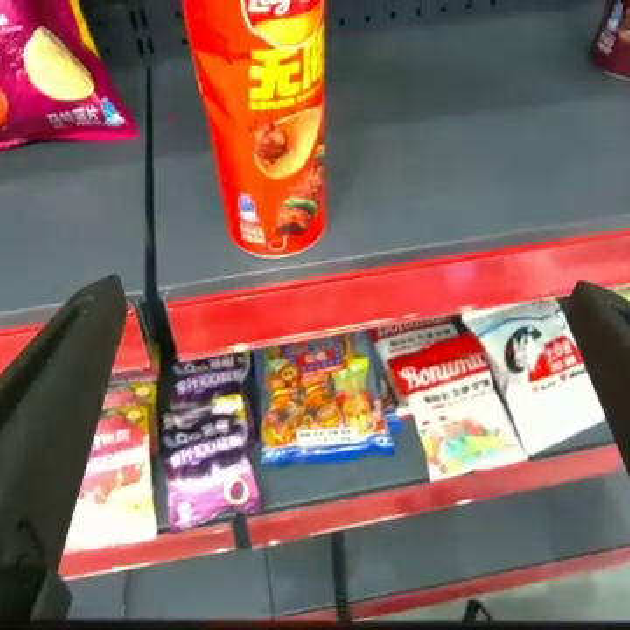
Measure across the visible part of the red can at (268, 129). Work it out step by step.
Real size: about 6.1 cm
Edges: (210, 129), (324, 129)
Size in the image = 324 - 210 = 114 px
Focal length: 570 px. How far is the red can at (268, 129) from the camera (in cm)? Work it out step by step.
Distance from the camera = focal length * real size / size in the image = 570 * 6.1 / 114 = 30.5 cm
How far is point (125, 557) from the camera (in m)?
0.671
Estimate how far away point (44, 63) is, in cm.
40.9
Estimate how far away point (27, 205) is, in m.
0.408
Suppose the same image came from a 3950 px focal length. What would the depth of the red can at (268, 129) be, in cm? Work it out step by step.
Distance from the camera = focal length * real size / size in the image = 3950 * 6.1 / 114 = 211.4 cm
